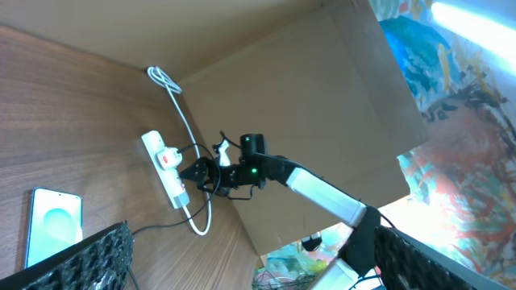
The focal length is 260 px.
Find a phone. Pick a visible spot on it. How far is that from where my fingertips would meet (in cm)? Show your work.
Where the fingertips would meet: pixel (255, 238), depth: about 9.5 cm
Phone: pixel (56, 208), depth: about 35.6 cm
Ahead = object depth - fingertip depth = 35.6 - 9.5 = 26.1 cm
Right of the fingertips: about -27.7 cm
Down from the fingertips: about 5.3 cm
Total distance = sqrt(ahead^2 + right^2 + down^2) = sqrt(26.1^2 + (-27.7)^2 + 5.3^2) = 38.4 cm
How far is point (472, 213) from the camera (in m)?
2.506
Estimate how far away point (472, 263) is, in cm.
256.6
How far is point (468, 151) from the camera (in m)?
2.446
